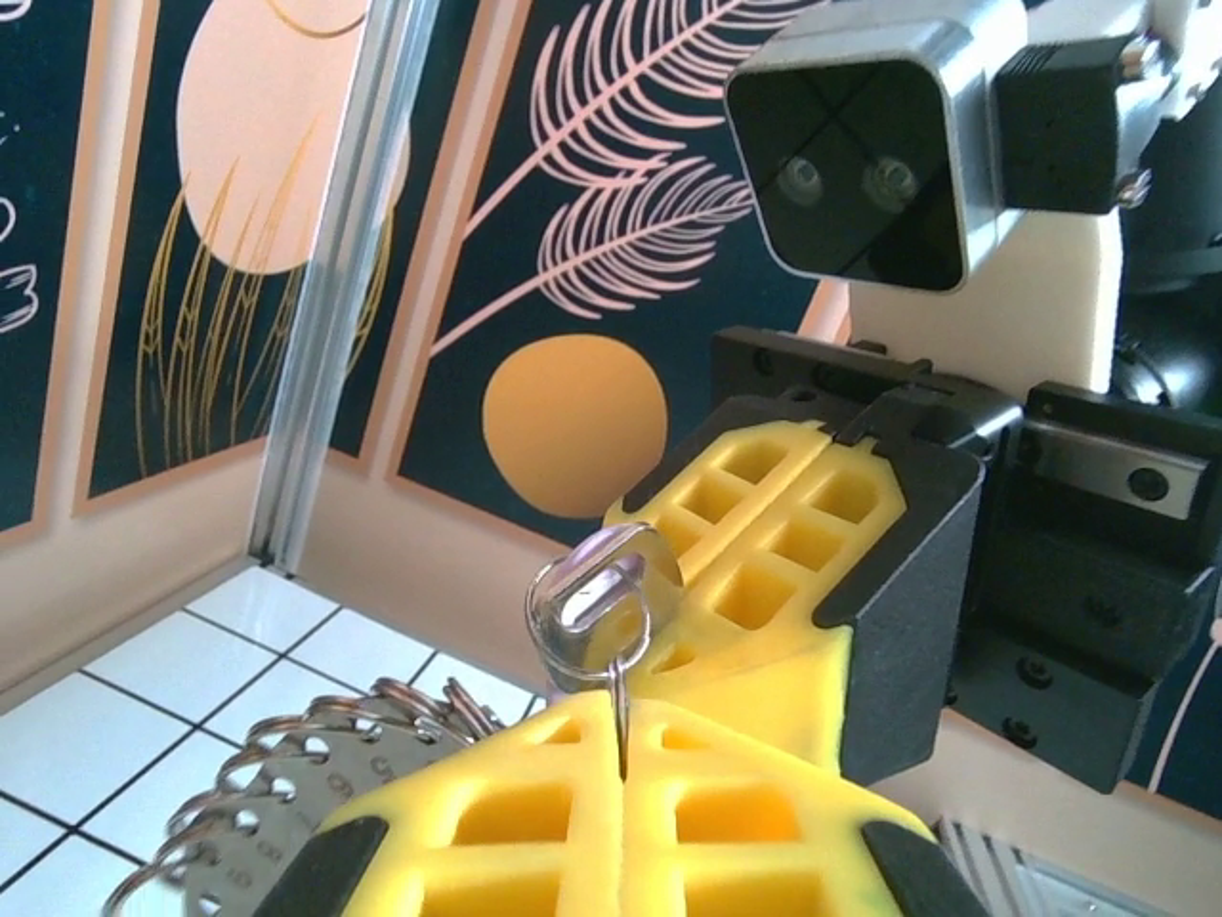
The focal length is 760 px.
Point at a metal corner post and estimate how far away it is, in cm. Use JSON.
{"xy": [388, 71], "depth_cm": 63.1}
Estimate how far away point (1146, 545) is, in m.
0.128
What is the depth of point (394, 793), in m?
0.069
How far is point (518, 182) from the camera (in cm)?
66.0
